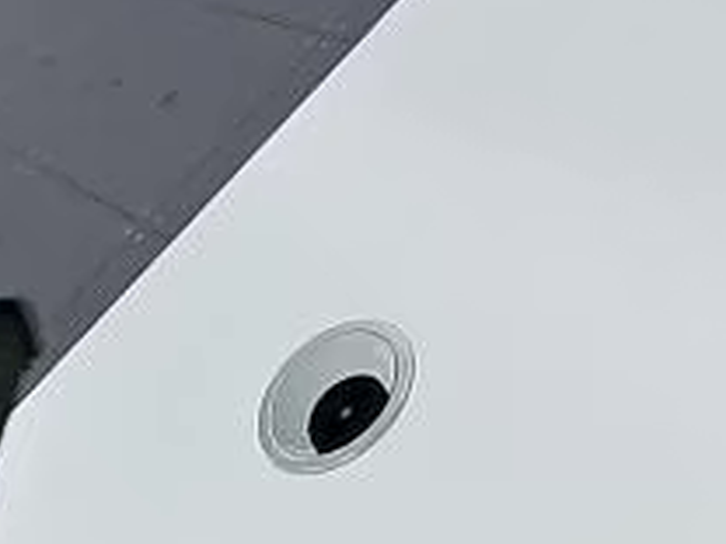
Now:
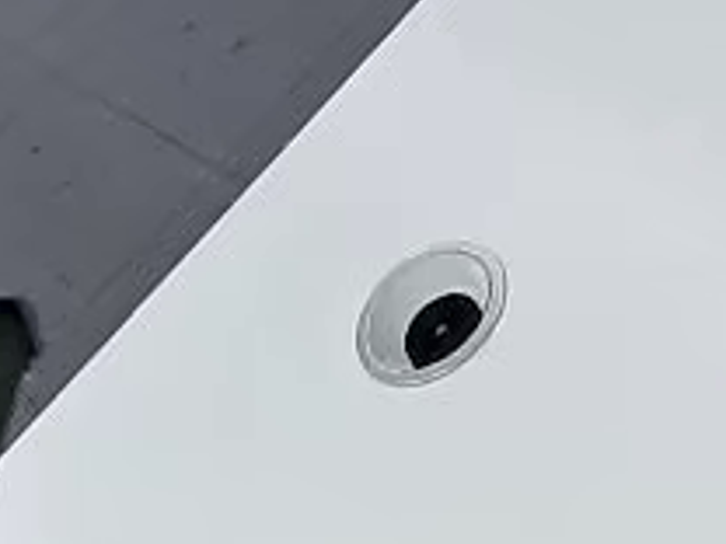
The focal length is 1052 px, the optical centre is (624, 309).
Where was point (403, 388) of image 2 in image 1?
[305, 475]
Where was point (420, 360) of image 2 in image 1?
[324, 445]
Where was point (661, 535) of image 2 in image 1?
out of view
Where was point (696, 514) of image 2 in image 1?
out of view
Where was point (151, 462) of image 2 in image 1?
out of view
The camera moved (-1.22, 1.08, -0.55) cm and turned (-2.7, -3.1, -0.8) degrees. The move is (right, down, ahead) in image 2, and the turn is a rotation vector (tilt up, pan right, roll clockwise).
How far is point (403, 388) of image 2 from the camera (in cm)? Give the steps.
Match in image 1: (305, 475)
Lens distortion: small
With the camera's turn undone = (305, 475) rotated by (2.7, 3.1, 0.8) degrees = (366, 418)
Disparity in x = 366 - 403 = -37 px
Pixels from centre = 366 - 624 = -258 px
Depth = (focal length * move right - pixels from centre * move ahead) / disparity = (1052 * (-1.22) - (-258) * (-0.55)) / (-37) = (-1283.44 - 141.9) / (-37) = -1425.34 / (-37) = 38.5 cm
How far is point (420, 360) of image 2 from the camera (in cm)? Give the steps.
Match in image 1: (324, 445)
Lens distortion: small
With the camera's turn undone = (324, 445) rotated by (2.7, 3.1, 0.8) degrees = (384, 390)
Disparity in x = 384 - 420 = -36 px
Pixels from centre = 384 - 624 = -240 px
Depth = (focal length * move right - pixels from centre * move ahead) / disparity = (1052 * (-1.22) - (-240) * (-0.55)) / (-36) = (-1283.44 - 132) / (-36) = -1415.44 / (-36) = 39.3 cm
